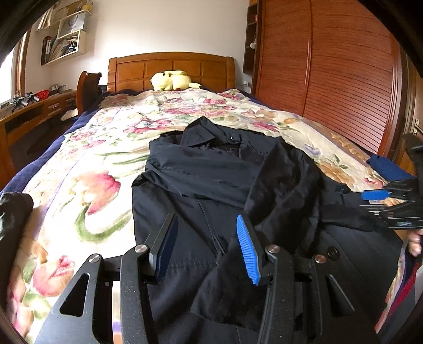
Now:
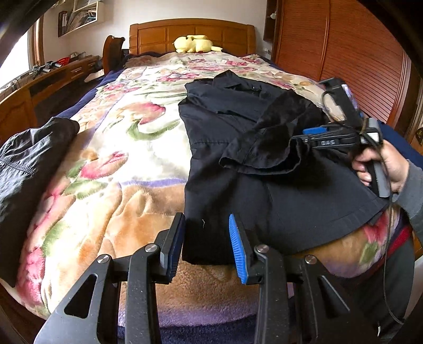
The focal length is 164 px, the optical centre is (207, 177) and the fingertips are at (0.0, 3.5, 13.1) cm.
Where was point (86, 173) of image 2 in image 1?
[36, 285]
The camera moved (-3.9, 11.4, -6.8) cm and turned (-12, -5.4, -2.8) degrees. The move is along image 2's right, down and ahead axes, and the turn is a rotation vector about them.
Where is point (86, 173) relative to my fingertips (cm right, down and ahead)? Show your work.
Same point in image 1: (36, 285)
Lens distortion: too large to triangulate
Depth: about 19.9 cm
Right of the camera: about -18.5 cm
Down from the camera: about -0.6 cm
Offset = (right, down, depth) - fingertips = (-18.5, -0.6, 19.9) - (0.0, 3.5, 13.1) = (-18.5, -4.1, 6.8) cm
Between the fingers? no
